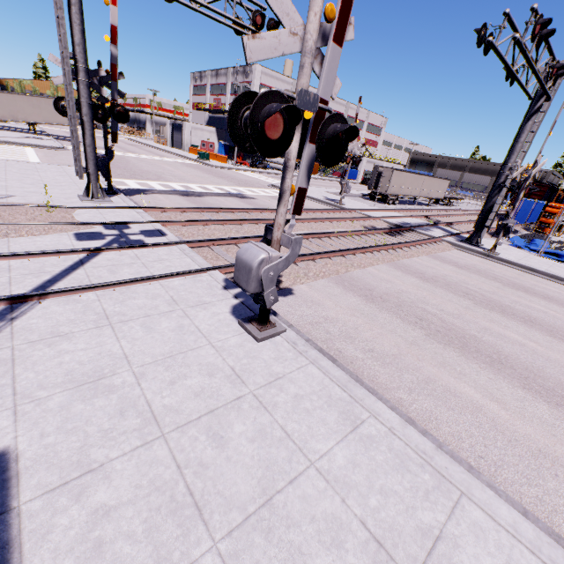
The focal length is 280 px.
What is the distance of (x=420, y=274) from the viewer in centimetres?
1118

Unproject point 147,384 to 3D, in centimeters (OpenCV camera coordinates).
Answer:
(-186, 142, 390)

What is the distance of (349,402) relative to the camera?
4.23 meters

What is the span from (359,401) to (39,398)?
13.9 ft

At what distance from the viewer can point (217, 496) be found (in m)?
2.82

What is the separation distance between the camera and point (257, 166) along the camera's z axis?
44.9 meters

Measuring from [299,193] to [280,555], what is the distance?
444cm

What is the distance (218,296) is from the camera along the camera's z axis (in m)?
6.40

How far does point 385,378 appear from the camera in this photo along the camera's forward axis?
525 cm

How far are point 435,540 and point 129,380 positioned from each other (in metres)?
4.00

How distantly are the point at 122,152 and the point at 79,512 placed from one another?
3969cm

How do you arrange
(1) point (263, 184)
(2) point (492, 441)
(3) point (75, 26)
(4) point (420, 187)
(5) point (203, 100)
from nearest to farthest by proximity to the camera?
(2) point (492, 441), (3) point (75, 26), (1) point (263, 184), (4) point (420, 187), (5) point (203, 100)

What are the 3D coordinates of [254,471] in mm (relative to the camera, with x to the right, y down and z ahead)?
(-305, 2085, 3096)

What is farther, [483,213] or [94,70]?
[483,213]

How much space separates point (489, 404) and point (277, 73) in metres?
57.5

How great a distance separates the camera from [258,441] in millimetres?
3418

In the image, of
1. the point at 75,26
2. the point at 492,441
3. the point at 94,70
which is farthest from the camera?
the point at 94,70

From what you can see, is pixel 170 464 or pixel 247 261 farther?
pixel 247 261

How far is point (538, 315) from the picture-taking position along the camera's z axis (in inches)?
368

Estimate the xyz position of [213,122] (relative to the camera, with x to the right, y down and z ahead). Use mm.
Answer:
(-13979, -32557, 57719)

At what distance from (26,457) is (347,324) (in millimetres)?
5754

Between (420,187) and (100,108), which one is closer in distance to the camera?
(100,108)

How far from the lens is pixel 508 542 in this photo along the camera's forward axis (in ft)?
9.50
